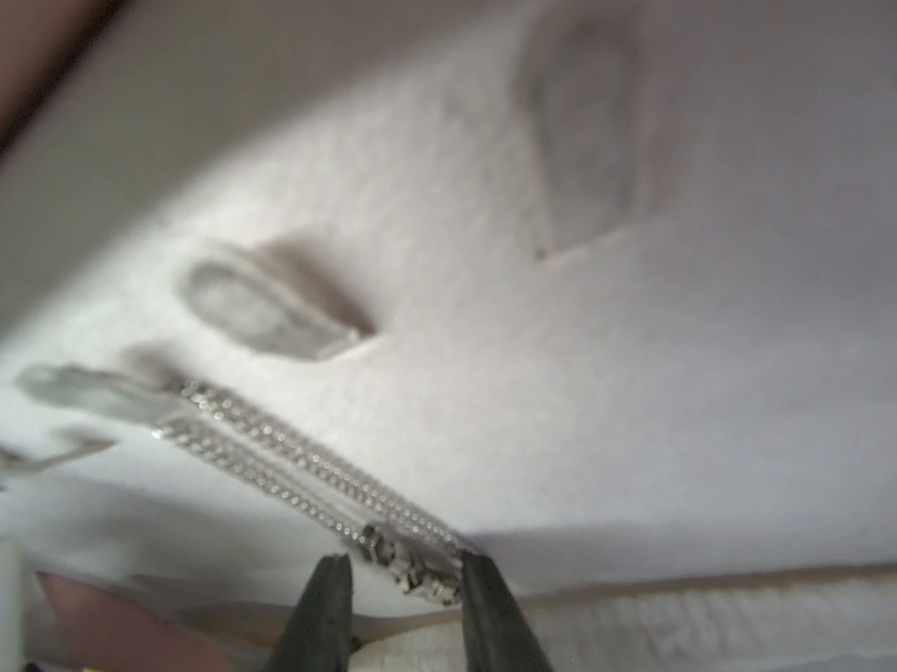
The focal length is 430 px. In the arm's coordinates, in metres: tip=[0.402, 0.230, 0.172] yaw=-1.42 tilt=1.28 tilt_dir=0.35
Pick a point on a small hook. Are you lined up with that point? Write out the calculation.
Small hook: pixel (86, 391)
Spot straight below the gripper: (403, 573)
Gap right in the picture ≈ -0.017 m
Gap up in the picture ≈ 0.011 m
Picture right, in the arm's axes = (cos(yaw), sin(yaw)) = (cos(-1.42), sin(-1.42)) = (0.150, -0.989)
Picture up, in the arm's axes = (-sin(yaw), cos(yaw)) = (0.989, 0.150)
Move = gap right × picture right + gap up × picture up = -0.017 × (0.150, -0.989) + 0.011 × (0.989, 0.150) = (0.008, 0.018) m
New position = tip + move = (0.402, 0.230) + (0.008, 0.018) = (0.410, 0.248) m
Length of the move = √(0.008² + 0.018²) = 0.01970 m
Lined up (within 0.02 m)? 0.01970 < 0.02, so yes
